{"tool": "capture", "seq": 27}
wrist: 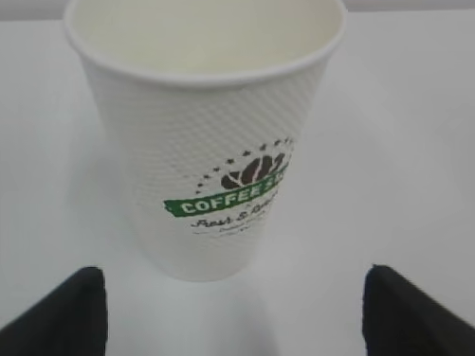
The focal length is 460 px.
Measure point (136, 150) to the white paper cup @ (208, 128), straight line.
2.9 centimeters
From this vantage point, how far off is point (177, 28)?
19.4 centimeters
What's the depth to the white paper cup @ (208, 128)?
13.7 centimeters
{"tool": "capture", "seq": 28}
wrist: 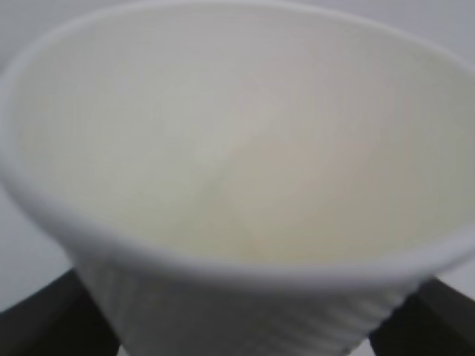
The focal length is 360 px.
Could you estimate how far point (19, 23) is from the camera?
28.4 centimeters
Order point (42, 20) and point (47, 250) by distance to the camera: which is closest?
point (47, 250)
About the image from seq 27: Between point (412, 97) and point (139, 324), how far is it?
24.7 centimeters
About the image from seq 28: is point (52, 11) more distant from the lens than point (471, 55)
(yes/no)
no
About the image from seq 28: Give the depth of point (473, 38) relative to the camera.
35.6 centimeters
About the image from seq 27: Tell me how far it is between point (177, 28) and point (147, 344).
13.2 centimeters
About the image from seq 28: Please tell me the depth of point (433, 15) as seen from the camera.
33.3 centimeters
